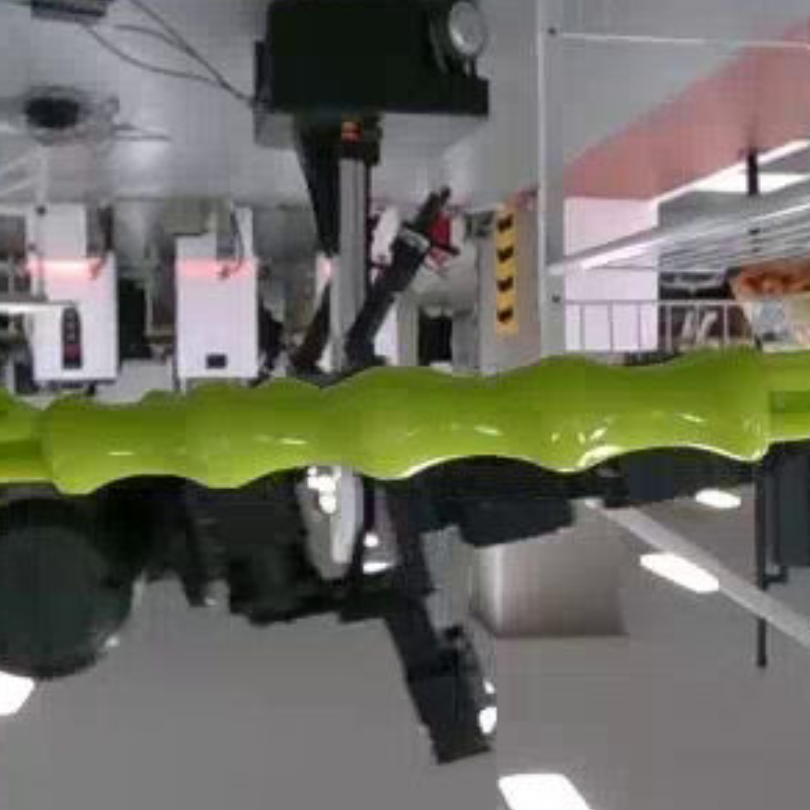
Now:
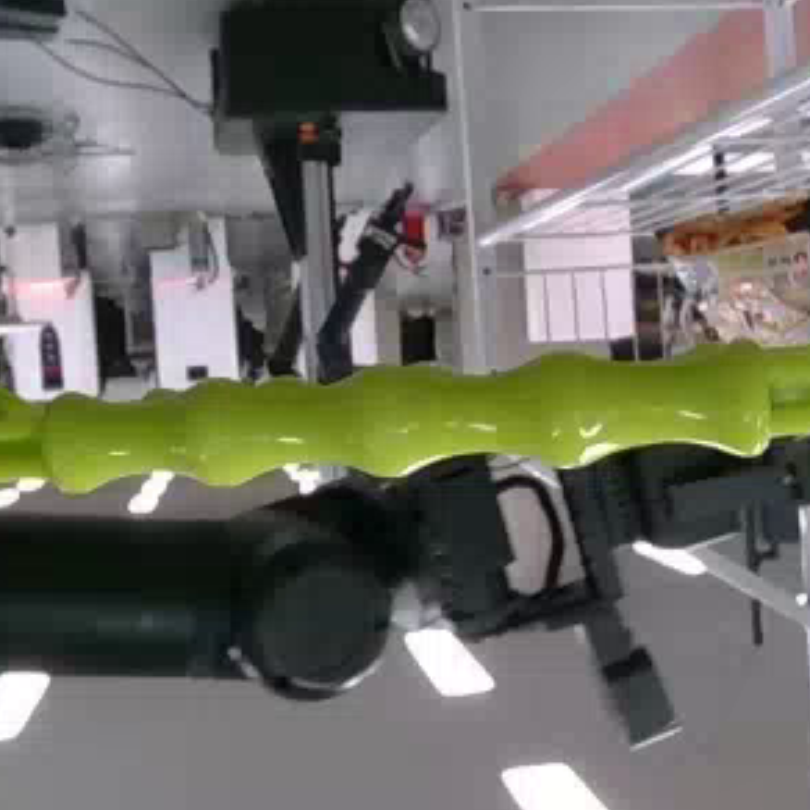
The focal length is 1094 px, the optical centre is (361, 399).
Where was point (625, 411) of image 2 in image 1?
moved
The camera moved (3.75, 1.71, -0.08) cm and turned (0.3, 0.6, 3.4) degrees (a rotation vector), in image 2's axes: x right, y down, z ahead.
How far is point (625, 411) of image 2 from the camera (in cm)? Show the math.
Same point in image 1: it moved, so can't triangulate
Estimated depth: about 14.8 cm
